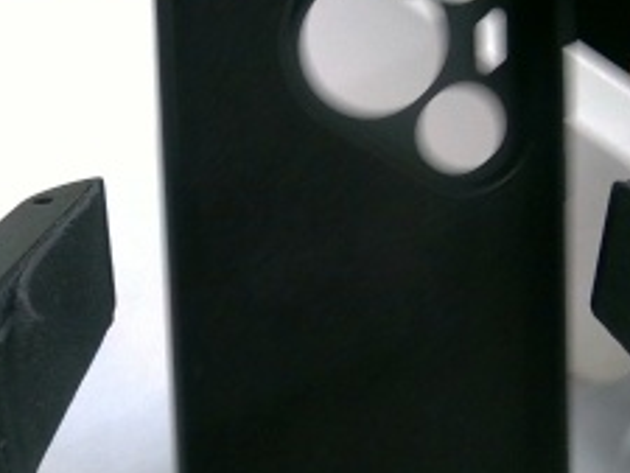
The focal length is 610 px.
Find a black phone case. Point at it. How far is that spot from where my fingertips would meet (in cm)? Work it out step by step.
Where the fingertips would meet: at (345, 215), depth ~ 11.2 cm
Black phone case: at (368, 270), depth ~ 8.9 cm
Ahead = object depth - fingertip depth = 8.9 - 11.2 = -2.3 cm
Right of the fingertips ~ 0.1 cm
Down from the fingertips ~ 0.8 cm
Straight-line distance = sqrt(ahead**2 + right**2 + down**2) = sqrt((-2.3)**2 + 0.1**2 + 0.8**2) = 2.4 cm
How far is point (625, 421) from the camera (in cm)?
25.9
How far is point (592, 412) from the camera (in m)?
0.255
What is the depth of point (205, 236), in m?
0.090
